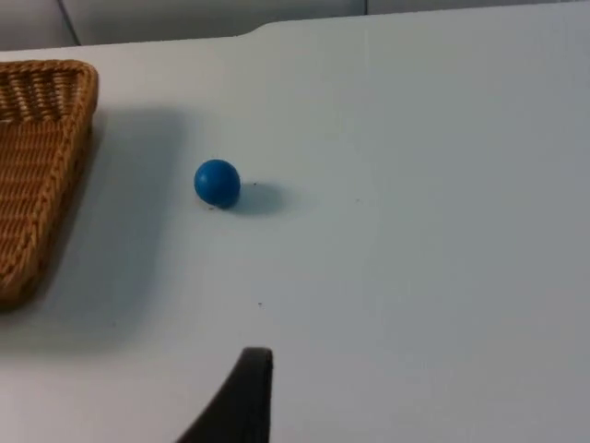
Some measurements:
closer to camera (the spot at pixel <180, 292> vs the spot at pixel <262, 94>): The spot at pixel <180, 292>.
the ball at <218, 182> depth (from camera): 50.0 cm.
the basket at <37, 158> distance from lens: 56.7 cm.
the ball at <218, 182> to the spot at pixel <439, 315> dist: 22.0 cm.
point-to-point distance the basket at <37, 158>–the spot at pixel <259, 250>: 25.6 cm.
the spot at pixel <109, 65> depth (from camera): 70.0 cm.
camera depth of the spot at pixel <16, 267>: 42.7 cm.
